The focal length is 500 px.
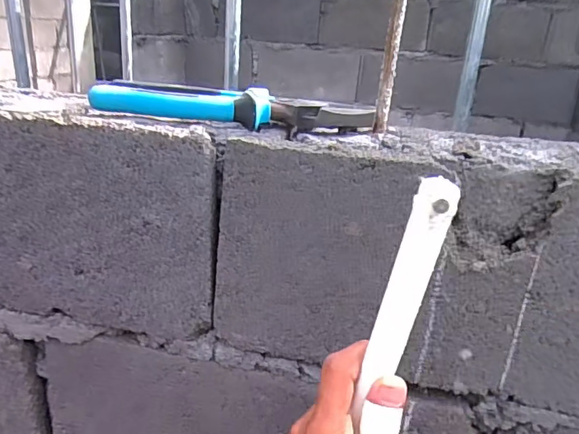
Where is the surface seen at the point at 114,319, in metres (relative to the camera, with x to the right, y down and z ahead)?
(-0.160, 0.094, 0.449)

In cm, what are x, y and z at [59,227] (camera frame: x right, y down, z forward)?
(-20.0, 0.9, 42.7)

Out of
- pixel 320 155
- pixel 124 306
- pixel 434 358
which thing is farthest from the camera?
pixel 124 306

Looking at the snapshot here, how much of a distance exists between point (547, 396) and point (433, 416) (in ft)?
0.296

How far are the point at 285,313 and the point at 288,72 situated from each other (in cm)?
176.9

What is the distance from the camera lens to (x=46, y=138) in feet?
1.317

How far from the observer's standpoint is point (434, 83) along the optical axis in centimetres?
190.9

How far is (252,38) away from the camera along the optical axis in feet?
6.615

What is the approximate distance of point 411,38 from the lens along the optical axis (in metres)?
1.879

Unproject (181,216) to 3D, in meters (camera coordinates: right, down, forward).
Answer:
(-0.088, -0.001, 0.400)

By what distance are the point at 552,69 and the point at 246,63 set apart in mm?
1131

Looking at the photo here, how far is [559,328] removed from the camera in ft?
1.218

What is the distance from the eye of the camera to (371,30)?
5.912 ft

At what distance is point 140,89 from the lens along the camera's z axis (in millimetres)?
409

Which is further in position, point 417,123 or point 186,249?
point 417,123

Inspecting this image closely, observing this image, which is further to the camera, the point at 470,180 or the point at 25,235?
the point at 25,235

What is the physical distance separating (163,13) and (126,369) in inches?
66.78

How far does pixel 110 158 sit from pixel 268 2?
1750mm

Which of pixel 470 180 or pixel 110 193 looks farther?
pixel 110 193

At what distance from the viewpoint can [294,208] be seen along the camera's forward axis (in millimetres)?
380

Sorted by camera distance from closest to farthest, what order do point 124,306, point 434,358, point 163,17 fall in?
point 434,358 < point 124,306 < point 163,17

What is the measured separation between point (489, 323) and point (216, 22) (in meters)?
1.919

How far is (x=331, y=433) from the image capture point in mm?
299
